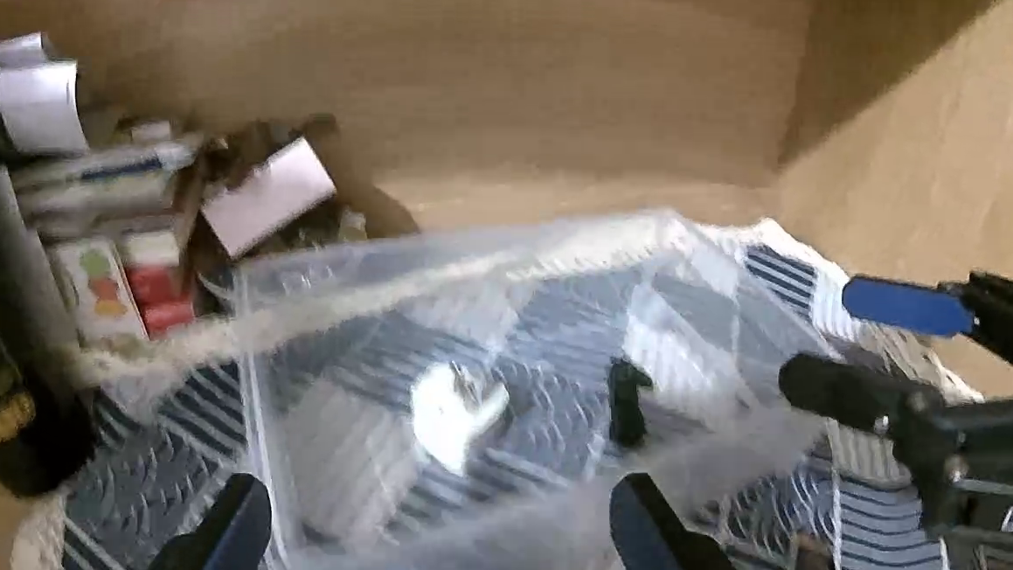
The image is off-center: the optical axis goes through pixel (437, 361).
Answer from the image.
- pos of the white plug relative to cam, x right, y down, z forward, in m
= (0.006, 0.030, 0.233)
